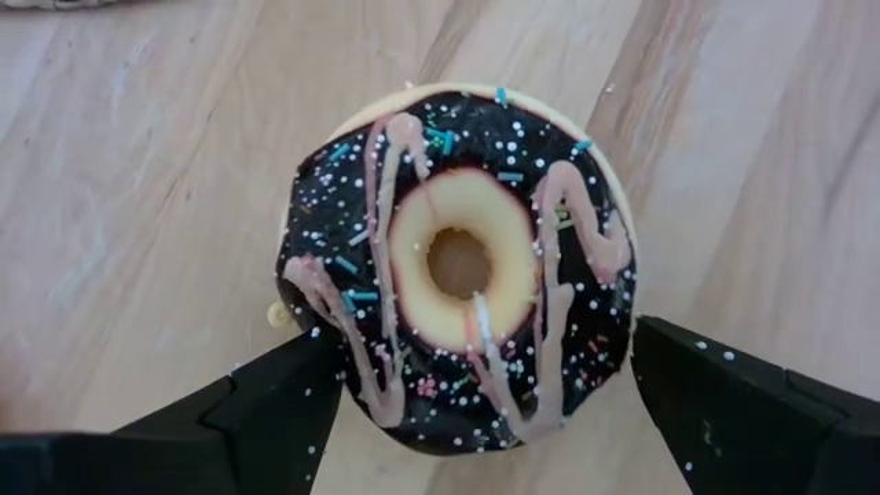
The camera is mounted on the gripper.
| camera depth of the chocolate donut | 0.100 m. |
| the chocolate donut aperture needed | 0.068 m. |
